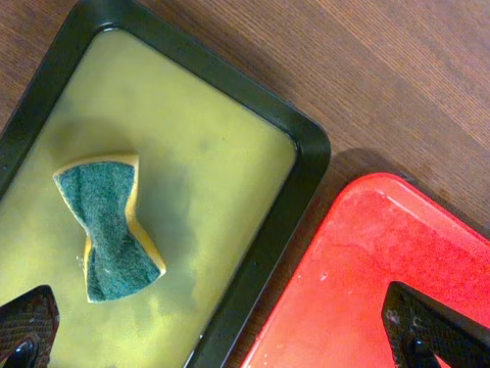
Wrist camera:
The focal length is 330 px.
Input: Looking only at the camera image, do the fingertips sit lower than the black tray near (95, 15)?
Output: yes
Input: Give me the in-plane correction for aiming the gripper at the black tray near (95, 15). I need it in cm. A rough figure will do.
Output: left by 8 cm, then up by 8 cm
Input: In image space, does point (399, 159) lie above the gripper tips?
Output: yes
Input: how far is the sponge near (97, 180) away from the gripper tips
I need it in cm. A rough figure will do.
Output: 14 cm
